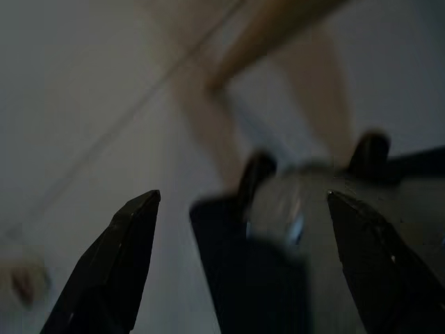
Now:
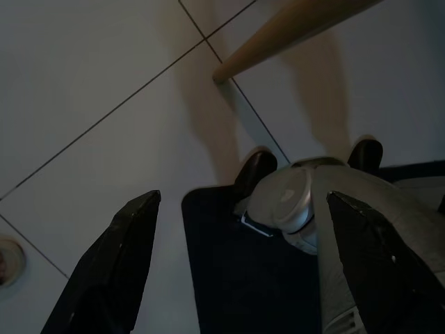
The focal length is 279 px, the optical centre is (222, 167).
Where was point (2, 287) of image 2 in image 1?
[29, 308]
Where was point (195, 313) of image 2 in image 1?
[213, 323]
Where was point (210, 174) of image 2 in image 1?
[214, 183]
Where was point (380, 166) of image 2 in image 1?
[388, 159]
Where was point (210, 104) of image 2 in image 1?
[207, 116]
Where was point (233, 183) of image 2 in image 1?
[237, 191]
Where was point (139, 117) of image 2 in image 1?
[140, 136]
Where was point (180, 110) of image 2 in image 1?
[178, 125]
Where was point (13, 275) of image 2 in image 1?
[38, 296]
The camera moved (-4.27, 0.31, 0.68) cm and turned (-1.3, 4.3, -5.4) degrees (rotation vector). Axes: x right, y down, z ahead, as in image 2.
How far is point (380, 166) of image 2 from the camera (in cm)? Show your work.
Same point in image 1: (388, 159)
Lens distortion: small
With the camera's turn undone = (388, 159) rotated by (1.3, -4.3, 5.4) degrees = (361, 167)
Shift in x = 361 − 380 = -19 px
Pixels from centre = 361 − 222 = 139 px
Depth = (focal length × move right − pixels from centre × move ahead) ÷ shift = (279 × (-4.27) − 139 × 0.68) ÷ (-19) = (-1191.33 − 94.52) ÷ (-19) = -1285.85 ÷ (-19) = 67.7 cm
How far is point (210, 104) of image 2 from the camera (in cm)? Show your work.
Same point in image 1: (207, 116)
Lens distortion: small
With the camera's turn undone = (207, 116) rotated by (1.3, -4.3, 5.4) degrees = (191, 107)
Shift in x = 191 − 210 = -19 px
Pixels from centre = 191 − 222 = -31 px
Depth = (focal length × move right − pixels from centre × move ahead) ÷ shift = (279 × (-4.27) − (-31) × 0.68) ÷ (-19) = (-1191.33 − (-21.08)) ÷ (-19) = -1170.25 ÷ (-19) = 61.6 cm
